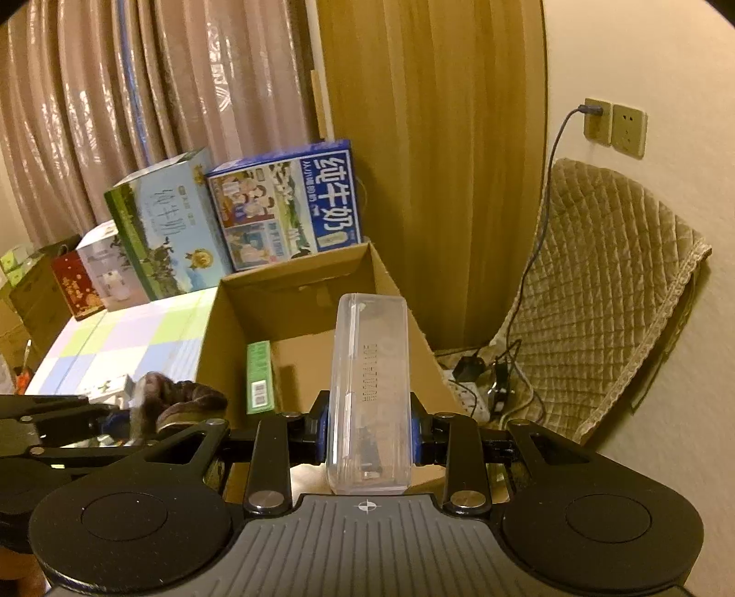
(1) Can you tell how far the point at (x=135, y=80) is from the camera, in mm?
Solution: 963
(2) Depth of the point at (x=376, y=459) from the viewer, in mm?
Solution: 104
(3) Work out whether the point at (x=341, y=205) or the point at (x=261, y=130) is the more distant one.
Solution: point at (x=261, y=130)
(4) Can you tell how far the point at (x=539, y=87) is from the camera, in mm?
Solution: 585
(5) How far is the point at (x=427, y=290) from where the picture was taken, in mm?
Solution: 887
(6) How long would a straight line from the point at (x=376, y=459) to the point at (x=261, y=130) be, in mm?
Solution: 1533
